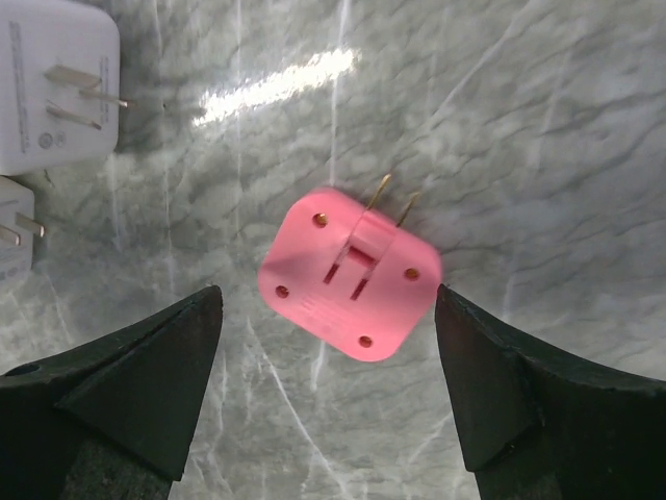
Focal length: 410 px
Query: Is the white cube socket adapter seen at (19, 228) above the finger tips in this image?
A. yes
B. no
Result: A
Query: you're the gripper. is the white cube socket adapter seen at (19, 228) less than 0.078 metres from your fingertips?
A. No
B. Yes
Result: A
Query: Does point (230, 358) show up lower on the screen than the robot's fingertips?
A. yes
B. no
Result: A
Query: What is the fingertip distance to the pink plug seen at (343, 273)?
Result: 1.5 centimetres
